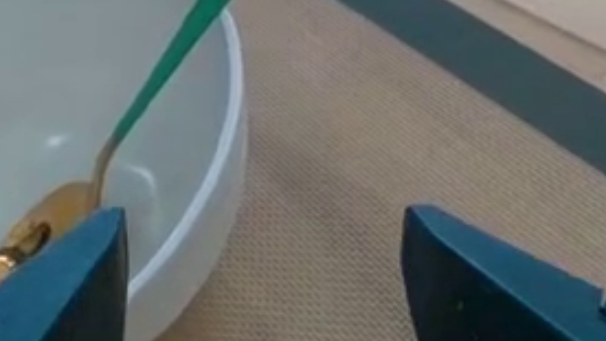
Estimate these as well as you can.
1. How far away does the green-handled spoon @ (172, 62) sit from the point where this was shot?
Approximately 19.5 centimetres
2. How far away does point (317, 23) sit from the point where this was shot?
Approximately 28.0 centimetres
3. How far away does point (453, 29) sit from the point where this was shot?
Approximately 26.5 centimetres
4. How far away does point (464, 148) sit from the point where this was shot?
Approximately 24.0 centimetres
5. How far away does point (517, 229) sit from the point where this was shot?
Approximately 22.3 centimetres
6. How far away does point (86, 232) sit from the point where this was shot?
Approximately 9.3 centimetres
